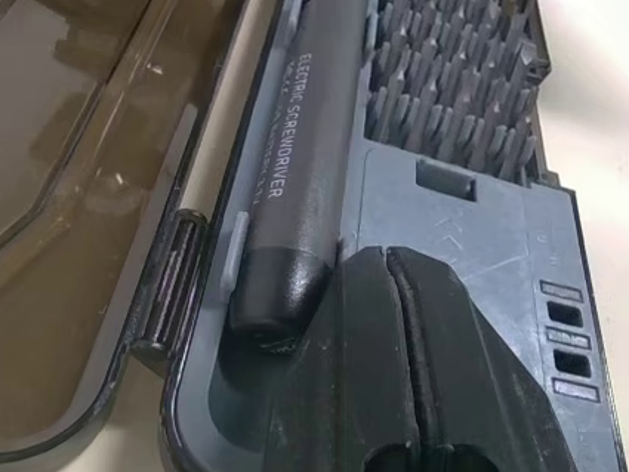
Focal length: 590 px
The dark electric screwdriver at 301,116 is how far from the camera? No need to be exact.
I'd estimate 12 centimetres.
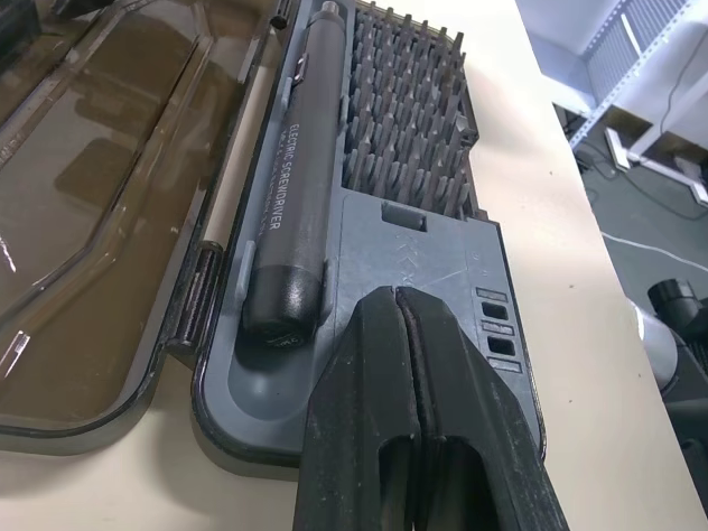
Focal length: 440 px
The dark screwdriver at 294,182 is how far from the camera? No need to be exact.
I'd estimate 12 centimetres.
